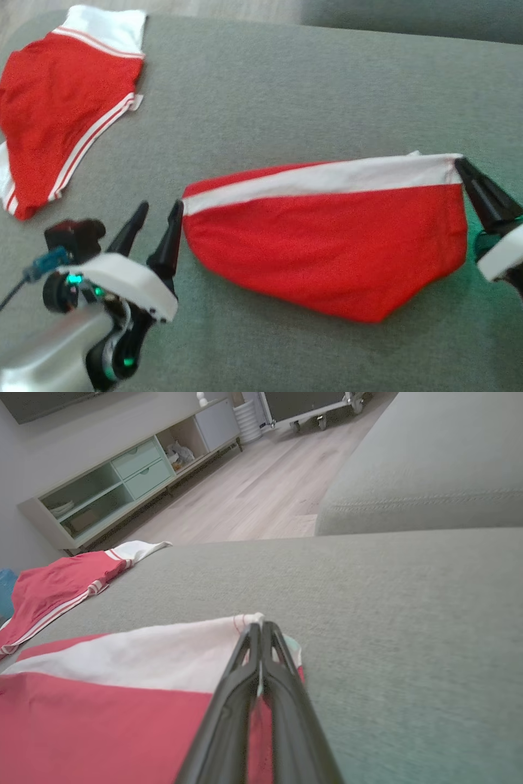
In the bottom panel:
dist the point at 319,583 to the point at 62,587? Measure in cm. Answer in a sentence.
The straight-line distance between the point at 319,583 and the point at 62,587 is 41.5 centimeters.

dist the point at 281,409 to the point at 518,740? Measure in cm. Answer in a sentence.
The straight-line distance between the point at 281,409 and the point at 518,740 is 279.8 centimeters.

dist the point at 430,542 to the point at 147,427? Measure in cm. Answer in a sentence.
The straight-line distance between the point at 430,542 and the point at 147,427 is 283.9 centimeters.

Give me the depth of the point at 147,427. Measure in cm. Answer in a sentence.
The point at 147,427 appears at a camera distance of 243.9 centimeters.

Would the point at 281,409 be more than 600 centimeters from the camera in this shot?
no

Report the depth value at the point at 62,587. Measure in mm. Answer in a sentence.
In this image, the depth of the point at 62,587 is roughly 424 millimeters.

